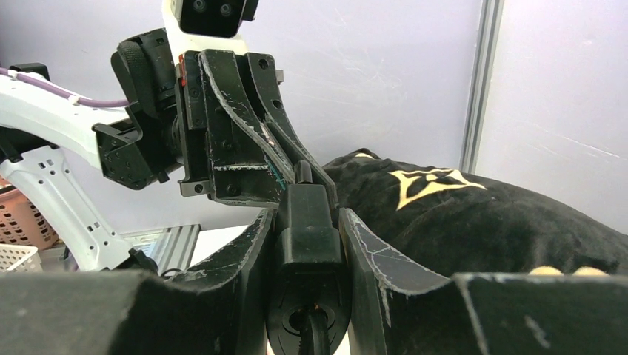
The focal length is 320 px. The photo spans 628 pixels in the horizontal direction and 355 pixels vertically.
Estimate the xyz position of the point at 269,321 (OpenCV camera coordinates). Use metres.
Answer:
(-0.014, 0.049, 0.109)

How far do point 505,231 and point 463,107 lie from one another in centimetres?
48.3

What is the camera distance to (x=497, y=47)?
0.703 m

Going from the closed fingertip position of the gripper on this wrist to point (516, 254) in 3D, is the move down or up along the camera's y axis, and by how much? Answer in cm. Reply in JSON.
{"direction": "down", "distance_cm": 7.3}

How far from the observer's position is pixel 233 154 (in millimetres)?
214

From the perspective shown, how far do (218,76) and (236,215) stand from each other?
2.198 feet

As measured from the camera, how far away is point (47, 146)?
43.1 cm

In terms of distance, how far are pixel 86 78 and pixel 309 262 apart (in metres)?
0.749

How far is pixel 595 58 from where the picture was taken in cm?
49.9

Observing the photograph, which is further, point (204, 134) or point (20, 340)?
point (204, 134)

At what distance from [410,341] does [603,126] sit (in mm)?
635

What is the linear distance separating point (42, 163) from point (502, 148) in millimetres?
858

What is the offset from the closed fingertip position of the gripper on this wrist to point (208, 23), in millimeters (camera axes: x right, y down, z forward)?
(-69, -122, 66)

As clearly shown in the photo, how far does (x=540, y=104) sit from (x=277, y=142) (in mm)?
636

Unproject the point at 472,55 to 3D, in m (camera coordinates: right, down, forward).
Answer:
(0.370, -0.285, 0.736)

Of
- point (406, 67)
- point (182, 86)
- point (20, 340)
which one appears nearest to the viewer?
point (20, 340)

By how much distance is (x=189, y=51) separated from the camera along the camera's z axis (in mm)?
203

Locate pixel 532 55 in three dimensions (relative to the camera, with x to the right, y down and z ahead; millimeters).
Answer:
(426, -239, 615)

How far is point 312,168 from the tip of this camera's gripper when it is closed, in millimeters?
36

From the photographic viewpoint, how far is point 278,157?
178mm

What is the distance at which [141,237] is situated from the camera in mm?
798

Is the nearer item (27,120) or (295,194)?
(295,194)

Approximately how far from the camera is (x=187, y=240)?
76.8cm

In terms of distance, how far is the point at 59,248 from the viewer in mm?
769

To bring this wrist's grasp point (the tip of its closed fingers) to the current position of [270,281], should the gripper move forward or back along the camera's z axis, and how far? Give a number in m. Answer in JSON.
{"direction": "back", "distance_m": 0.043}

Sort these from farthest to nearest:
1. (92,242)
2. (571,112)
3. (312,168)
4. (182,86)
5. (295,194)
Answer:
(571,112) > (92,242) > (182,86) > (312,168) > (295,194)

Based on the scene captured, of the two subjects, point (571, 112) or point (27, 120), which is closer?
point (27, 120)
